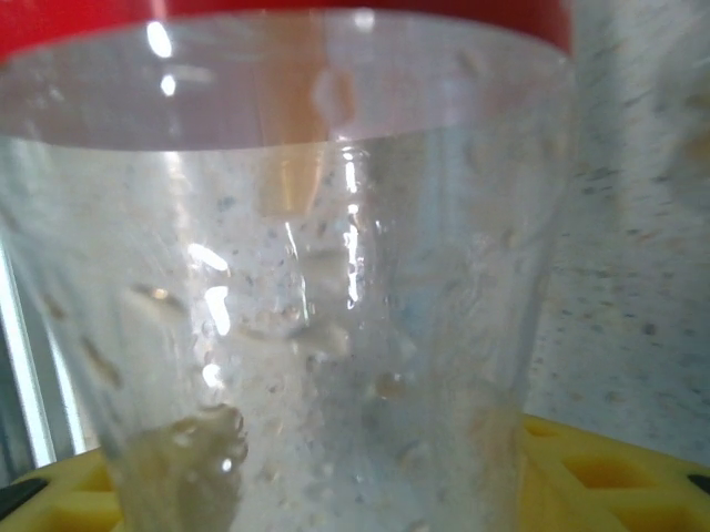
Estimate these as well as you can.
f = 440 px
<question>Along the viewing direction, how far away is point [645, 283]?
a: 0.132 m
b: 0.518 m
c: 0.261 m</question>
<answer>a</answer>
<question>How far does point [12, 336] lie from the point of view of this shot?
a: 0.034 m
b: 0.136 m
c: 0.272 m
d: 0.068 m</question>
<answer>b</answer>
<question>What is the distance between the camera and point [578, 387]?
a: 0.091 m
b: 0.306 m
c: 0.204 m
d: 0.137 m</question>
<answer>d</answer>
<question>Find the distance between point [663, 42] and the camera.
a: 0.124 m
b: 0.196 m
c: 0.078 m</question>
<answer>a</answer>
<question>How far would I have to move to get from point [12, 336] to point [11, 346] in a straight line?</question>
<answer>0.003 m.</answer>
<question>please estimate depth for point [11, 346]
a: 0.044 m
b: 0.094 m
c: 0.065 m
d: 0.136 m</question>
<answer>d</answer>
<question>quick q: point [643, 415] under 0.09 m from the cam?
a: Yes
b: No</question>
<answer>b</answer>
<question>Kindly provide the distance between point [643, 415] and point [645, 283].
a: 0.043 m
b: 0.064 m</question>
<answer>a</answer>
